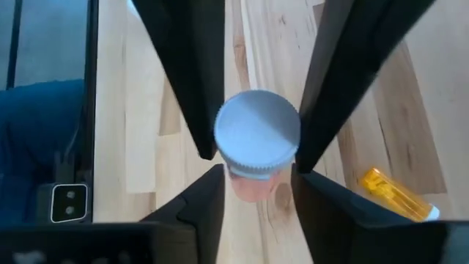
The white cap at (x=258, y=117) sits 1.6in from the gripper's fingertips.
